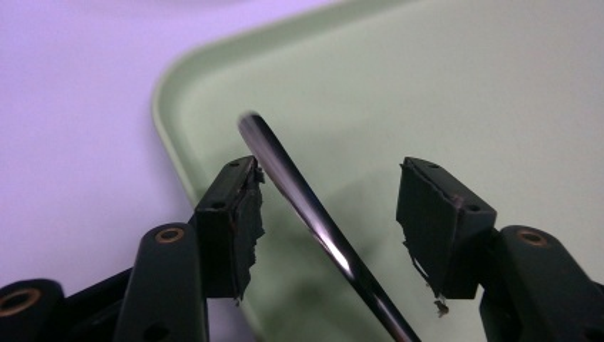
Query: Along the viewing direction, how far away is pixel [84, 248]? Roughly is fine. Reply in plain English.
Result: Pixel [84, 248] sits about 11 cm away.
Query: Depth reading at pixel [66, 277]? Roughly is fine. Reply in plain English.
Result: It's 11 cm away.
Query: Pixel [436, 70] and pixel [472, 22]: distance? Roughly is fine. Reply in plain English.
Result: Approximately 5 cm.
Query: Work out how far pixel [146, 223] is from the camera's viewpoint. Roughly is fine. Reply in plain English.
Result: Roughly 12 cm from the viewpoint.
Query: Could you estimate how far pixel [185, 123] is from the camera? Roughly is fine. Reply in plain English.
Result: Its depth is about 14 cm.
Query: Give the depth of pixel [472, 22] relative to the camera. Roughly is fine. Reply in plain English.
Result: That's 19 cm.
